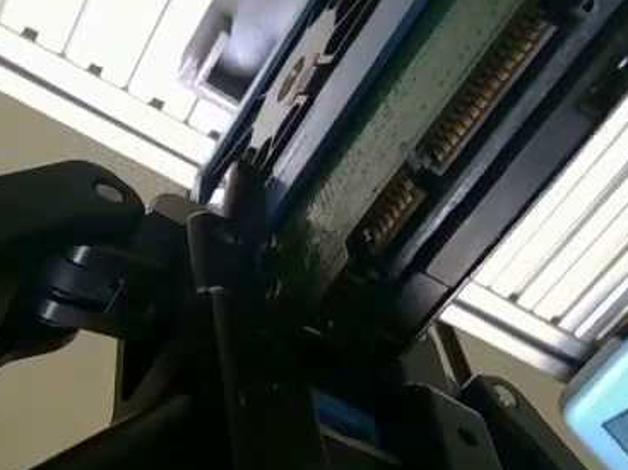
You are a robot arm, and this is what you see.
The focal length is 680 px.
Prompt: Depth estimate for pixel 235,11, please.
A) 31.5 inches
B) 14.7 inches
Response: B

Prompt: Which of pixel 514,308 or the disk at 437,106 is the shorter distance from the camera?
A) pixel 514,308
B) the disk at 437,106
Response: B

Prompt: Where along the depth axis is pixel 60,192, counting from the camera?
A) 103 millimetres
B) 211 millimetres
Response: A

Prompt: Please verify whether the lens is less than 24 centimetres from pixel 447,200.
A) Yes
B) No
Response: A

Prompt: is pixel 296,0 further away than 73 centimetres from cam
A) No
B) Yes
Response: A

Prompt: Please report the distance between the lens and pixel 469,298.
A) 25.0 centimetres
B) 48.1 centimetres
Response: B

